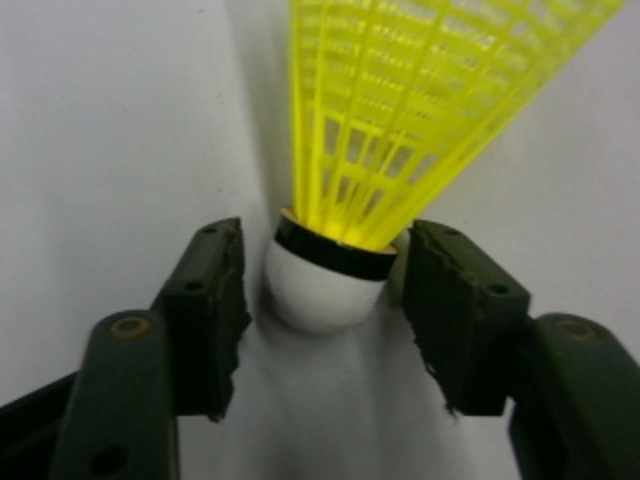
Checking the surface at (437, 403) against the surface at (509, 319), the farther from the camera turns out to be the surface at (437, 403).
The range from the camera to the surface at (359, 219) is 8.4 cm.
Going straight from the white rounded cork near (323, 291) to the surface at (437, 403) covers 4.7 cm.
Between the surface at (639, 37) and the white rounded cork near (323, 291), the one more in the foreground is the white rounded cork near (323, 291).
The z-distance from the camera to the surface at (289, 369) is 10.7 cm.
